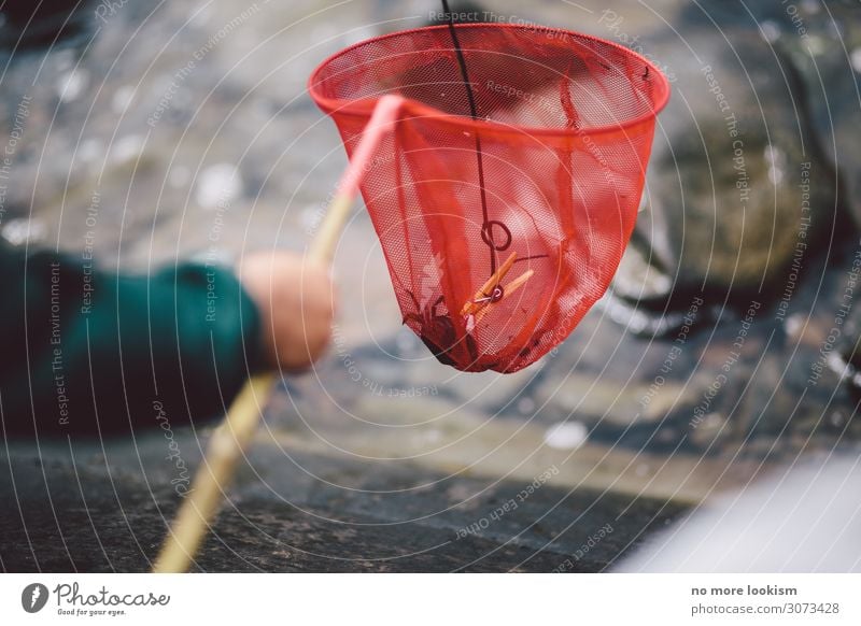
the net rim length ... 19.1 centimeters
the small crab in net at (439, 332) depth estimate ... 76.6 centimeters
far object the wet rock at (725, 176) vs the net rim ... The wet rock
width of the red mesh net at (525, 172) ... 19.3 centimeters
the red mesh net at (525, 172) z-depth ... 73.5 centimeters
